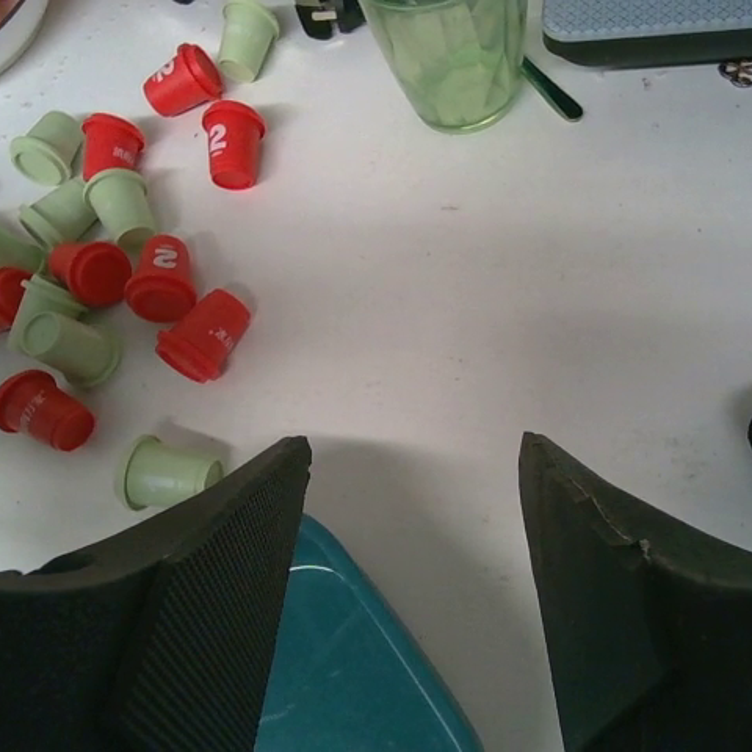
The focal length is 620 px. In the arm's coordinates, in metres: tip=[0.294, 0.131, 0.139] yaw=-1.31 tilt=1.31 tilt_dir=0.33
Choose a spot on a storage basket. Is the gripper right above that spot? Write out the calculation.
Storage basket: pixel (356, 674)
Where the gripper would land: (479, 541)
Gap right in the picture ≈ -0.053 m
Gap up in the picture ≈ -0.052 m
Picture right, in the arm's axes = (cos(yaw), sin(yaw)) = (cos(-1.31), sin(-1.31)) = (0.258, -0.966)
Picture up, in the arm's axes = (-sin(yaw), cos(yaw)) = (0.966, 0.258)
Move = gap right × picture right + gap up × picture up = -0.053 × (0.258, -0.966) + (-0.052) × (0.966, 0.258) = (-0.064, 0.038) m
Goal = tip + move = (0.294, 0.131) + (-0.064, 0.038) = (0.230, 0.169) m
Length of the move = √((-0.064)² + 0.038²) = 0.074 m
Lined up (within 0.02 m)? 0.074 ≥ 0.02, so no
